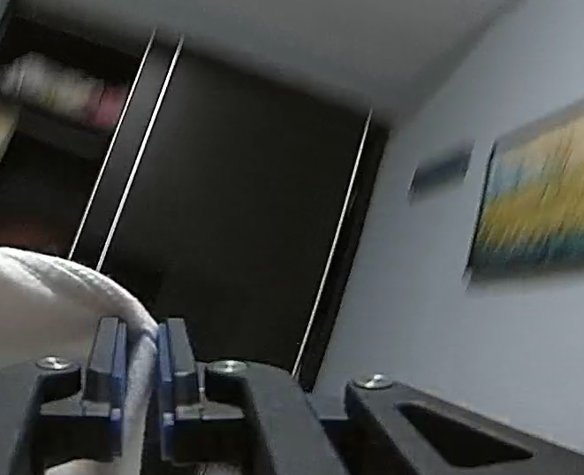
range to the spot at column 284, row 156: 2.9 meters
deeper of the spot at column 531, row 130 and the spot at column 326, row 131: the spot at column 326, row 131
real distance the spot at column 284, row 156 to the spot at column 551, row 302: 1.6 meters
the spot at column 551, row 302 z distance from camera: 1.5 meters
